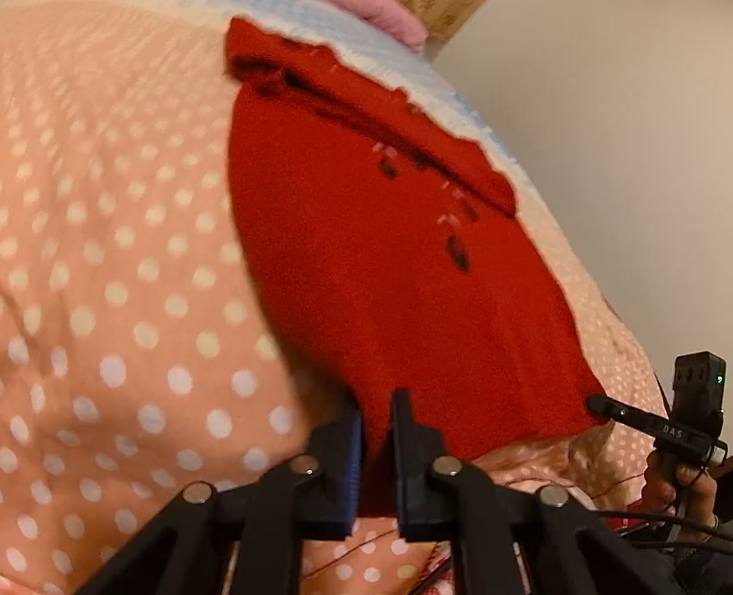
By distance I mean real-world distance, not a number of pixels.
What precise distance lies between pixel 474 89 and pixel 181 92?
215.1 cm

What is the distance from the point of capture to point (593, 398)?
28.0cm

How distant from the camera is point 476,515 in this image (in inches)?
2.29

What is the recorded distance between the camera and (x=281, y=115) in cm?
21.5

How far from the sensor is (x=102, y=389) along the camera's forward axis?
8.2 cm

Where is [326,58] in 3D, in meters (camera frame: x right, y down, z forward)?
(-0.056, -0.323, 0.383)

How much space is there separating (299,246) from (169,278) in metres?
0.06

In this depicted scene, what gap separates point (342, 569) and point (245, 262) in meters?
0.13

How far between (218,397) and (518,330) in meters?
0.21

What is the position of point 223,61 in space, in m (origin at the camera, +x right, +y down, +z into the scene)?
(-0.130, -0.213, 0.238)

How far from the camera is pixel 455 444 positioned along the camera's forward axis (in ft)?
0.50

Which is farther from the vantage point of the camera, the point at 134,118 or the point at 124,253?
the point at 134,118

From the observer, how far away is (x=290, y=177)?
0.577 feet

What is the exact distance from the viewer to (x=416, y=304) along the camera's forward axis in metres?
0.19

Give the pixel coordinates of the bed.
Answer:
(74, 262)

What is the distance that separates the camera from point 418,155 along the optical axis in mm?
313

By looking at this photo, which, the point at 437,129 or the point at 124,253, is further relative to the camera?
the point at 437,129

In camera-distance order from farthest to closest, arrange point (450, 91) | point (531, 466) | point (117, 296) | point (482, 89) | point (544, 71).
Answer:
point (482, 89)
point (544, 71)
point (450, 91)
point (531, 466)
point (117, 296)
